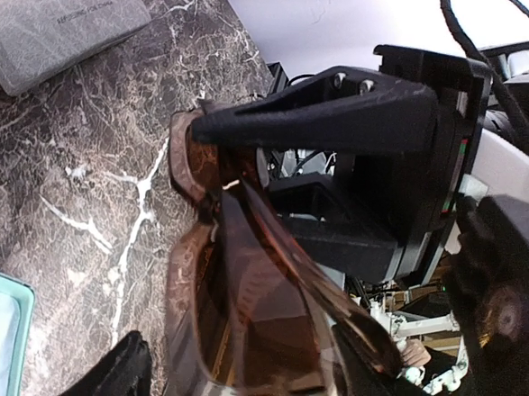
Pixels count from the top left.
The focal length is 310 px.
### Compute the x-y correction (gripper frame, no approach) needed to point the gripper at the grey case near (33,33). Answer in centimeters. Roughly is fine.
14 to the left, 11 up

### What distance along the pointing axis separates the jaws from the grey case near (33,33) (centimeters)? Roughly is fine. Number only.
12

